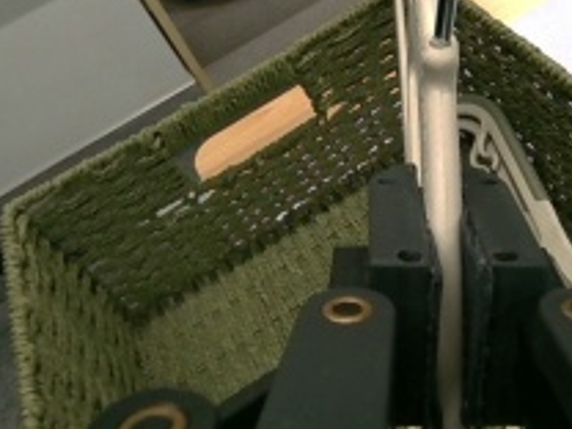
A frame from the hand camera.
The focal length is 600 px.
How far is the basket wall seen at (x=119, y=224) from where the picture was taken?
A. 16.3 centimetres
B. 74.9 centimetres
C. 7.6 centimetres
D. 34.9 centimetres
D. 34.9 centimetres
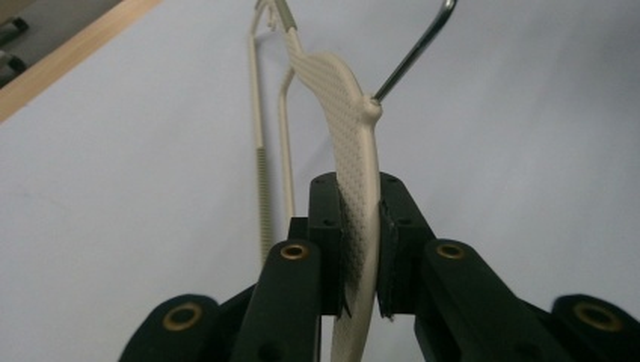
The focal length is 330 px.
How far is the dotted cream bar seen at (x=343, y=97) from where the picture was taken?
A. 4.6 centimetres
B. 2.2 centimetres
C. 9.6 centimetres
C. 9.6 centimetres
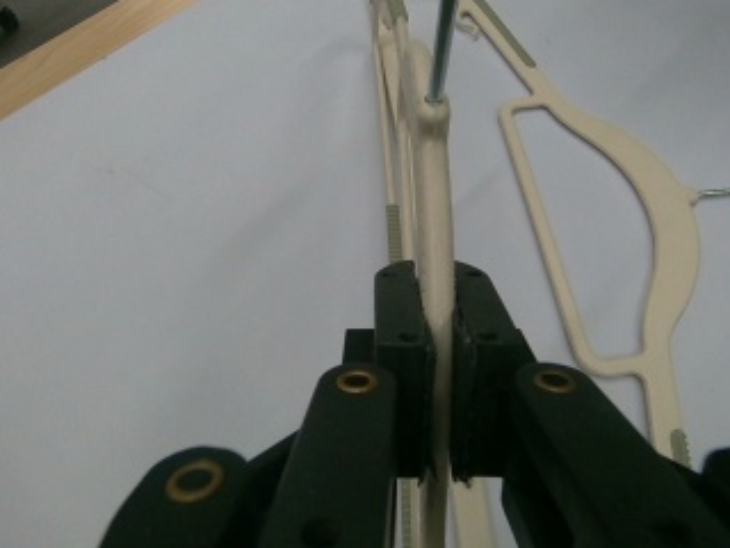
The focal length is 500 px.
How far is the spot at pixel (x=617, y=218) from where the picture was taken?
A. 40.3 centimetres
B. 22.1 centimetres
B. 22.1 centimetres
